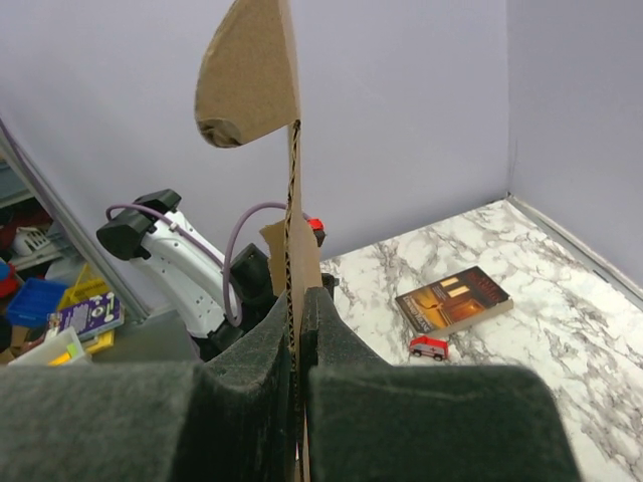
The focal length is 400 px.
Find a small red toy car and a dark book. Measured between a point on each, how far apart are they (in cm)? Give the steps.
Small red toy car: pixel (423, 345), depth ≈ 72.0 cm
Dark book: pixel (445, 306), depth ≈ 79.2 cm
Offset in the image plane ≈ 8.7 cm
Depth offset = 79.2 - 72.0 = 7.2 cm
Distance = √(offset in the image plane² + depth offset²) = √(8.7² + 7.2²) = 11.3 cm
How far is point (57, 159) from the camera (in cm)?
78.5
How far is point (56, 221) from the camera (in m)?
0.839
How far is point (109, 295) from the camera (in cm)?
105.3
